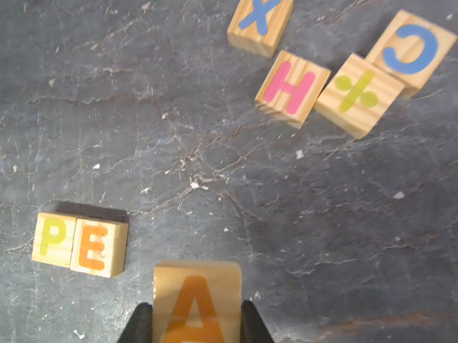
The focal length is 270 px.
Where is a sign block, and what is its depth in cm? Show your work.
Position in the image: (361, 92)
Opposite edges: (333, 77), (382, 114)
Span in the image = sqrt((382 - 333)^2 + (114 - 77)^2) = 61 px
Actual span: about 3.0 cm
Depth = focal length * actual span / span in the image = 270 * 3.0 / 61 = 13.3 cm
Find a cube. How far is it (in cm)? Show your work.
Position in the image: (263, 11)
Opposite edges: (235, 10), (285, 29)
Span in the image = sqrt((285 - 235)^2 + (29 - 10)^2) = 53 px
Actual span: about 3.1 cm
Depth = focal length * actual span / span in the image = 270 * 3.1 / 53 = 15.8 cm
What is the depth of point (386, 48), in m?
0.139
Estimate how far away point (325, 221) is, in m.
0.147
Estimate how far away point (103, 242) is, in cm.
16.2
